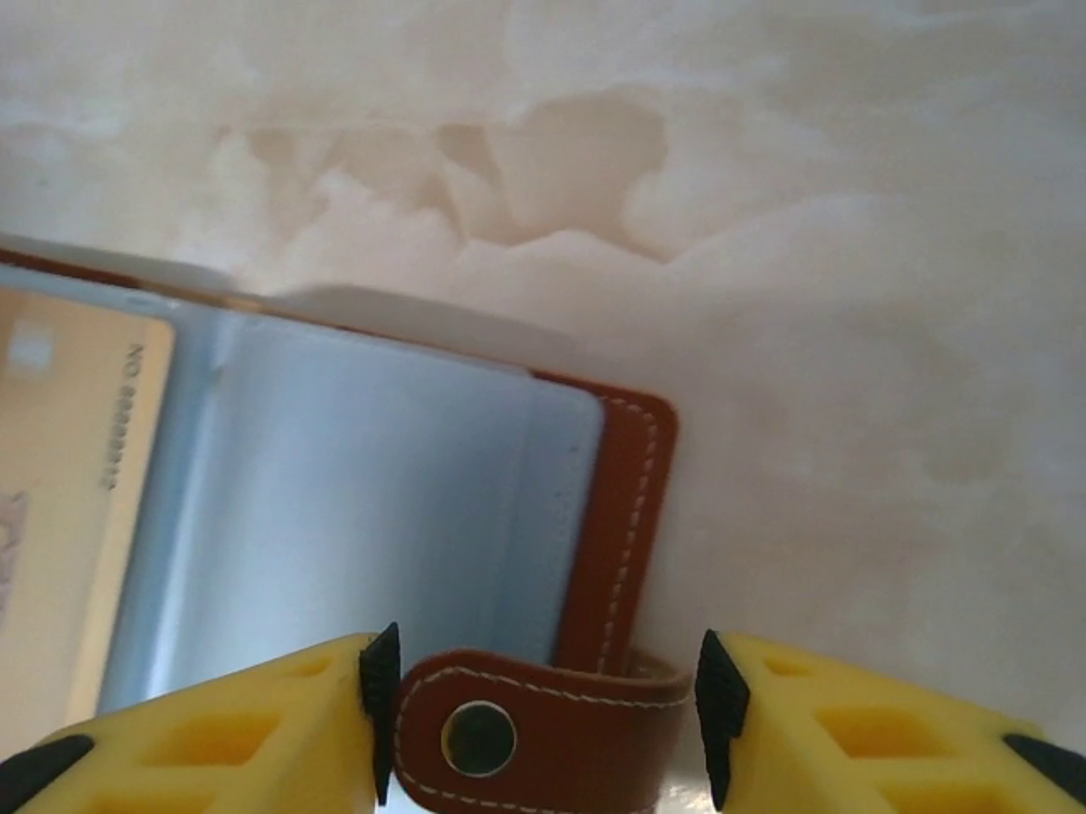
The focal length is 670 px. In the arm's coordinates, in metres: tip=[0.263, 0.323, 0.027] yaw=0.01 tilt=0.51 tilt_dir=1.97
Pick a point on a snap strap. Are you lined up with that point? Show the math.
Snap strap: at (560, 721)
Spot straight below the gripper: (547, 666)
Gap right in the picture ≈ 0.003 m
Gap up in the picture ≈ -0.005 m
Picture right, in the arm's axes = (cos(yaw), sin(yaw)) = (cos(0.01), sin(0.01)) = (1.000, 0.010)
Picture up, in the arm's axes = (-sin(yaw), cos(yaw)) = (-0.010, 1.000)
Move = gap right × picture right + gap up × picture up = 0.003 × (1.000, 0.010) + (-0.005) × (-0.010, 1.000) = (0.003, -0.005) m
Goal = tip + move = (0.263, 0.323) + (0.003, -0.005) = (0.266, 0.318) m
Distance to move = √(0.003² + (-0.005)²) = 0.006 m
Lined up (within 0.02 m)? 0.006 < 0.02, so yes
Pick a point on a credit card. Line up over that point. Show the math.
Credit card: at (68, 492)
Spot straight below the gripper: (547, 666)
Gap right in the picture ≈ -0.087 m
Gap up in the picture ≈ 0.022 m
Picture right, in the arm's axes = (cos(yaw), sin(yaw)) = (cos(0.01), sin(0.01)) = (1.000, 0.010)
Picture up, in the arm's axes = (-sin(yaw), cos(yaw)) = (-0.010, 1.000)
Move = gap right × picture right + gap up × picture up = -0.087 × (1.000, 0.010) + 0.022 × (-0.010, 1.000) = (-0.087, 0.021) m
Goal = tip + move = (0.263, 0.323) + (-0.087, 0.021) = (0.176, 0.344) m
Distance to move = √((-0.087)² + 0.021²) = 0.089 m
Already lined up (within 0.02 m)? 0.089 ≥ 0.02, so no
